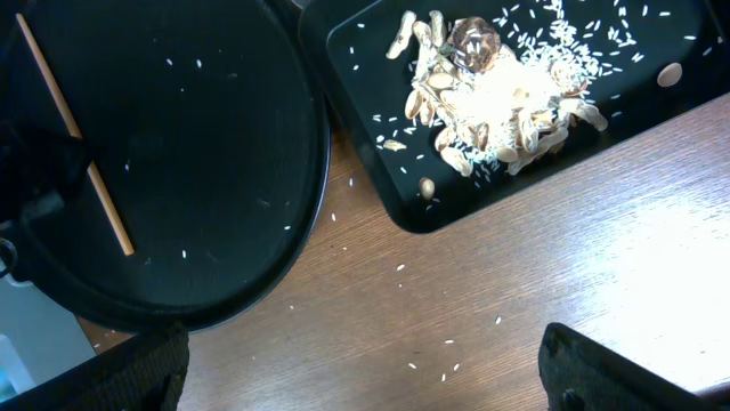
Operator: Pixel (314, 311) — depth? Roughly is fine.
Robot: 0.34 meters.
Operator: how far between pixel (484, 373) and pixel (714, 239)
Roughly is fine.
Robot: 0.20 meters.
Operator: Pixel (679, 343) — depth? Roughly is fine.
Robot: 0.29 meters.
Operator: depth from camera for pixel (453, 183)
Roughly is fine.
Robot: 0.30 meters.
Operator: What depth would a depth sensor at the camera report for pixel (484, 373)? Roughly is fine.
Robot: 0.32 meters.
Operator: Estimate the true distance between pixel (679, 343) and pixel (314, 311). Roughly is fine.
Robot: 0.30 meters.
